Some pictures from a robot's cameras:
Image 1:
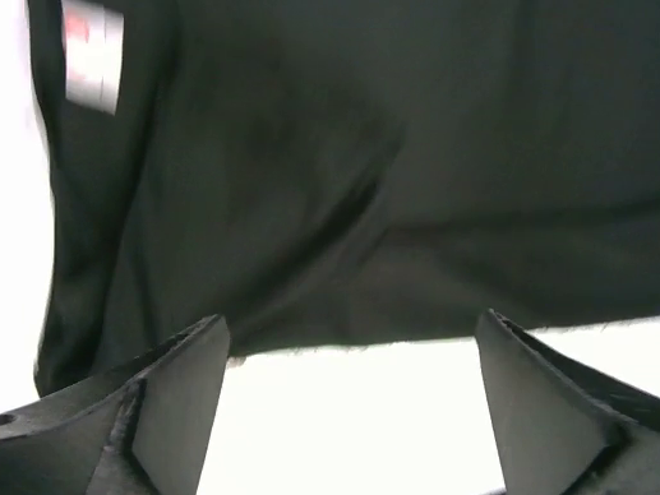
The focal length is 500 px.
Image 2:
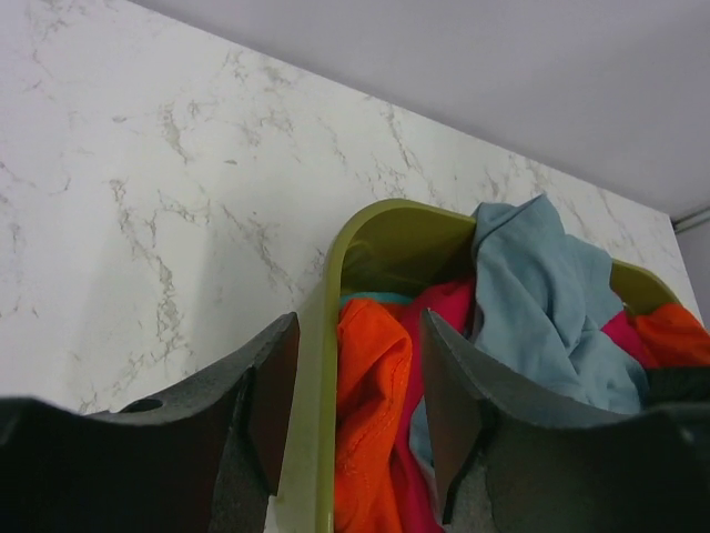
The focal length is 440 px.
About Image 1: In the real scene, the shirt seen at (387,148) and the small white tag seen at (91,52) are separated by 0.17 m, point to point.
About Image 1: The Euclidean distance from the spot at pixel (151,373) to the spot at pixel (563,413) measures 0.08 m.
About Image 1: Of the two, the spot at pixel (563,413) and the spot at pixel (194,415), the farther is the spot at pixel (194,415).
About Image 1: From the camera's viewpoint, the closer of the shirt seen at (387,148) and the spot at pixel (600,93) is the shirt seen at (387,148).
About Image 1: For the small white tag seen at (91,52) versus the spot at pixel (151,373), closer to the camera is the spot at pixel (151,373).
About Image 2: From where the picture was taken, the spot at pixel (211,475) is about 0.06 m away.
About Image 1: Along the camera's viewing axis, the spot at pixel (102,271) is 0.25 m out.
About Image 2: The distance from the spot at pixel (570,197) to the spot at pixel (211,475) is 0.75 m.
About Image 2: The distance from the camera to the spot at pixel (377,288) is 0.40 m.
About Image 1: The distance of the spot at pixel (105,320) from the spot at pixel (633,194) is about 0.42 m.
